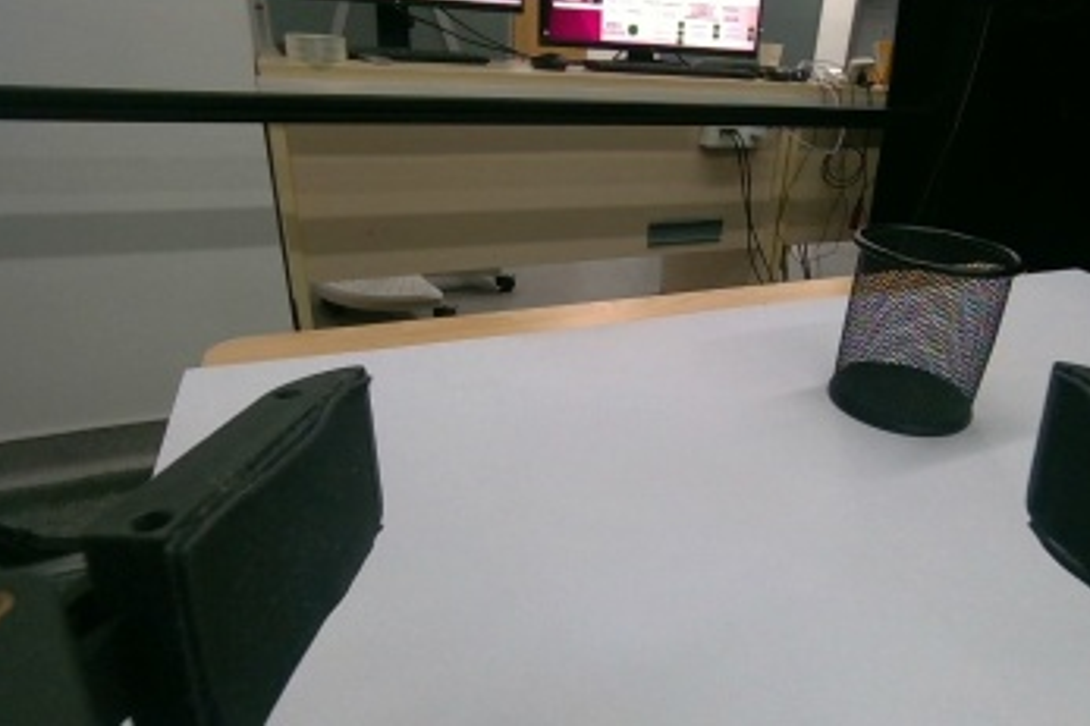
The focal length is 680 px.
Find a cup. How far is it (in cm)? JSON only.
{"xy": [931, 287], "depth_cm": 34.5}
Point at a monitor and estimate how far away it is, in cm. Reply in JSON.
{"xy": [648, 14], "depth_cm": 178.1}
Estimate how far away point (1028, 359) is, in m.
0.49
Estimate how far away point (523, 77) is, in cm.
140.6
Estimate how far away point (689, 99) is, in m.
1.52
